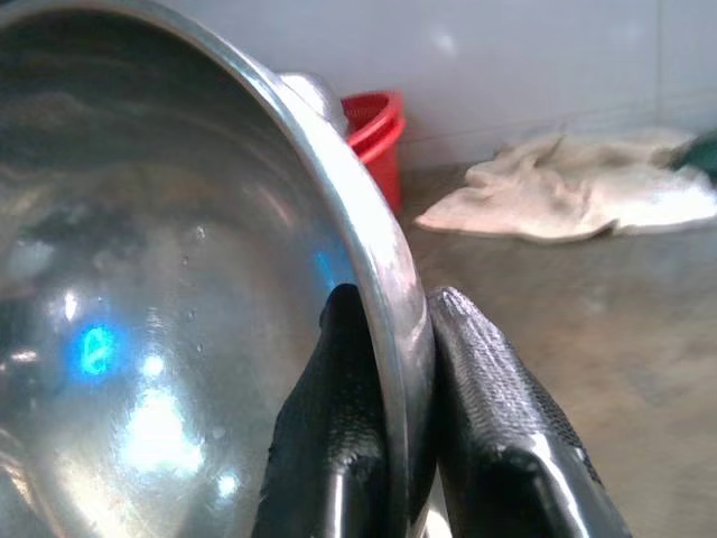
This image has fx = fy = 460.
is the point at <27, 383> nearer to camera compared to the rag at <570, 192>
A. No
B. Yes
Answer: B
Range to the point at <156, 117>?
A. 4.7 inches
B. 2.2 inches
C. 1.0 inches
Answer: A
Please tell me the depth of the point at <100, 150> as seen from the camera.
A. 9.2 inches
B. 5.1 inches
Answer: B
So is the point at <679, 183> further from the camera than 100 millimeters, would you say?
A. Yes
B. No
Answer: A
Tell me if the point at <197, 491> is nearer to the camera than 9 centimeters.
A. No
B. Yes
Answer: A
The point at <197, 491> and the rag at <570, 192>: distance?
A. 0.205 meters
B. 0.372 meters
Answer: B
